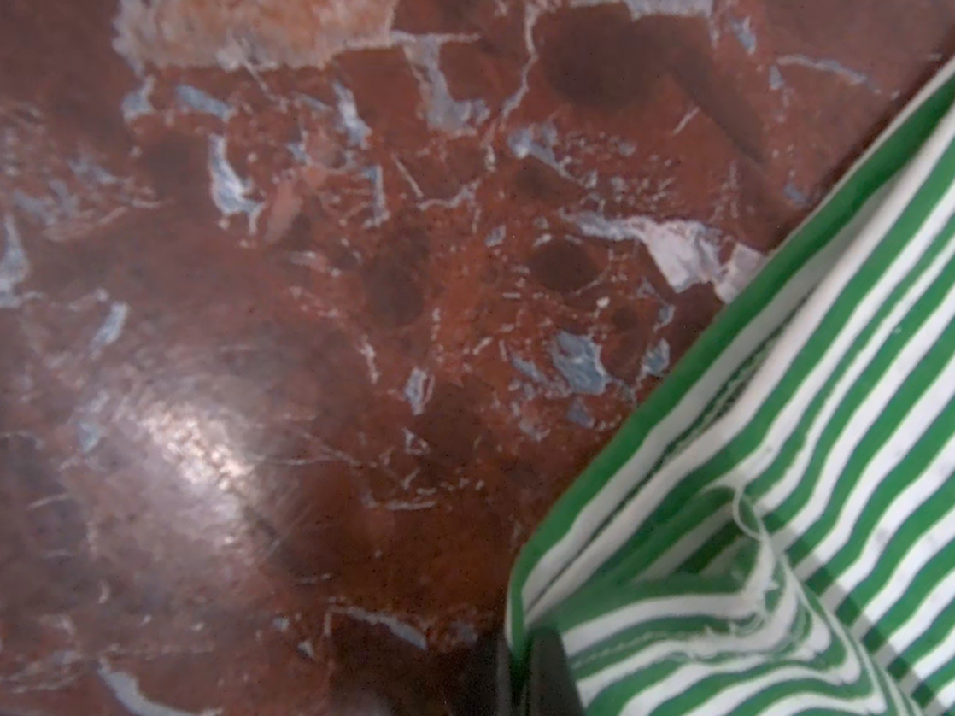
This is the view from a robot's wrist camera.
1. Do you know how far the fingertips are from the striped garment located at (940,579)?
0.08 metres
